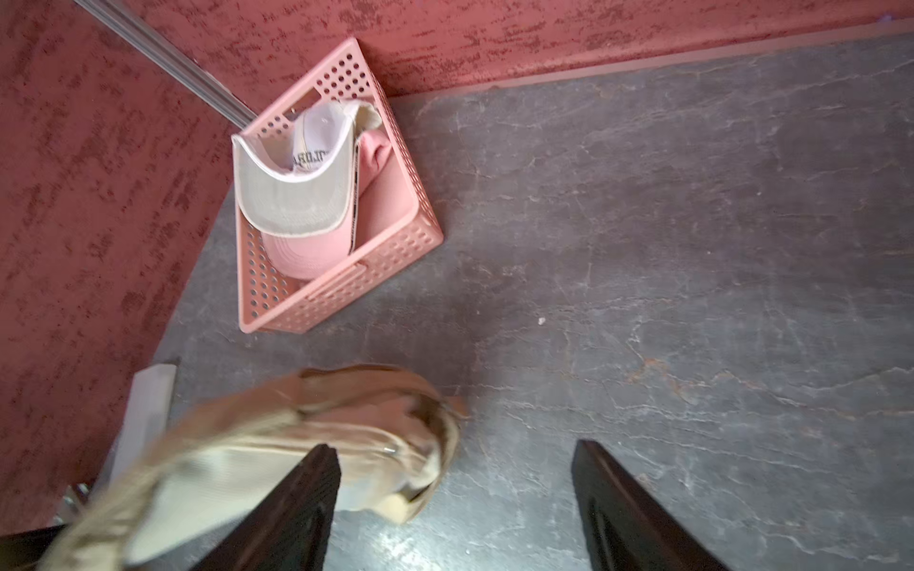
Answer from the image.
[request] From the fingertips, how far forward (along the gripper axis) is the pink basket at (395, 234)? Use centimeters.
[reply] 24.8 centimeters
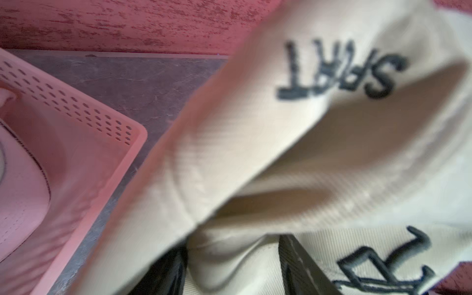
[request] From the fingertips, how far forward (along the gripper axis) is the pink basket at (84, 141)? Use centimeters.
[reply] 17.8 centimeters
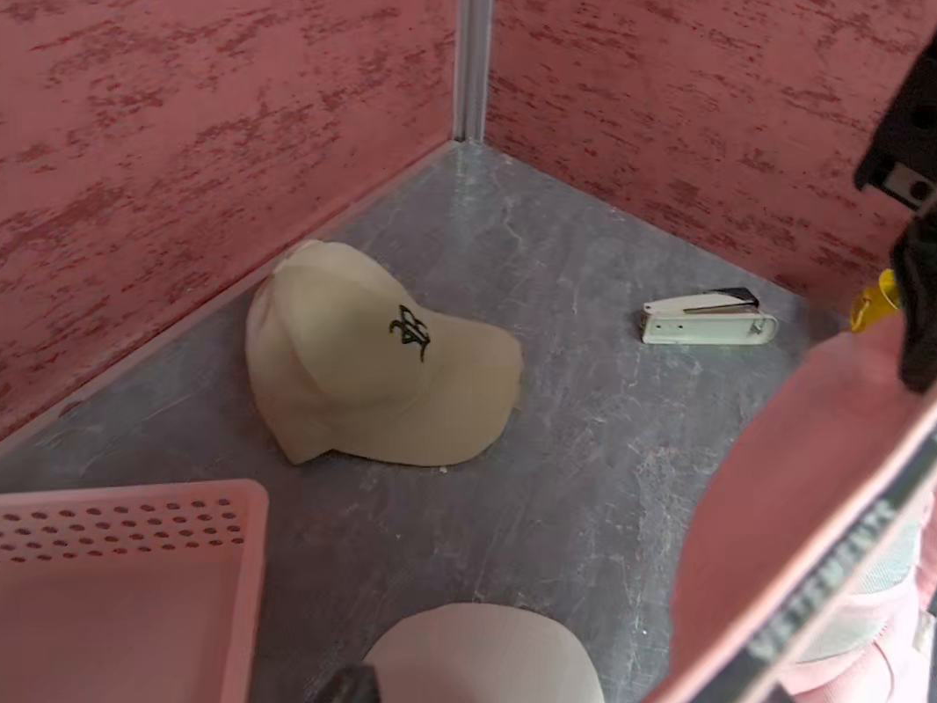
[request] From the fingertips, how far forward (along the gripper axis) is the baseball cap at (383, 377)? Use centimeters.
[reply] 36.7 centimeters
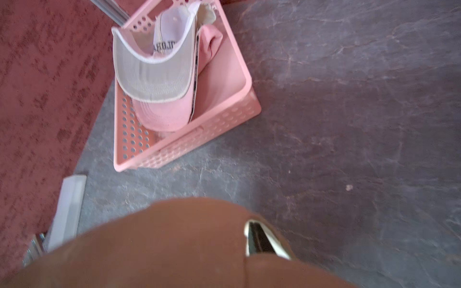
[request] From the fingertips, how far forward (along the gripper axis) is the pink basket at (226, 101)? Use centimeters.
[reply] 13.2 centimeters
